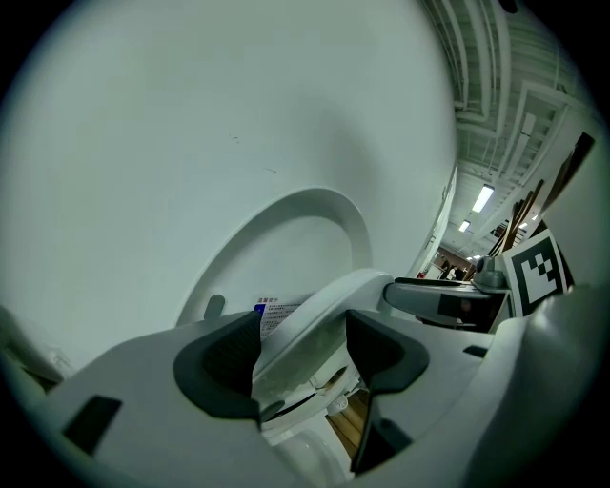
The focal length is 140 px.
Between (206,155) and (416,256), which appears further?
(416,256)

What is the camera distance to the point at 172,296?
13.8cm

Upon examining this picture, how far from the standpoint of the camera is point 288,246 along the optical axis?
21.4 cm

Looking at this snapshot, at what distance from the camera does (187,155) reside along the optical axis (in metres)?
0.116

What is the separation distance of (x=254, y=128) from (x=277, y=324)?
11.99 inches

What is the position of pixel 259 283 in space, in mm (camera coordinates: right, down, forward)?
(-63, 59, 197)

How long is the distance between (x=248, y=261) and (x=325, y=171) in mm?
195

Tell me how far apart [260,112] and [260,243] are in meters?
0.171

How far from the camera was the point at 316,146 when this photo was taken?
0.210m

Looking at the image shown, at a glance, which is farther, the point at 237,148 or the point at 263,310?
the point at 263,310

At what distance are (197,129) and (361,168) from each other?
312 millimetres

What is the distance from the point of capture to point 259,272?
19.4cm

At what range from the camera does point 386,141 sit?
0.319m

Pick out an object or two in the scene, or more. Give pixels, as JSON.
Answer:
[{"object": "seat", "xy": [314, 320]}]

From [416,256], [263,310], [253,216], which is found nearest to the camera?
[253,216]

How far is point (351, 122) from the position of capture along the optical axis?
231 millimetres

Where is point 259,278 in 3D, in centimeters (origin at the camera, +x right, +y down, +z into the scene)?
(-6.3, 5.2, 19.6)

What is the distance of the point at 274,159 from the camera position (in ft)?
0.587
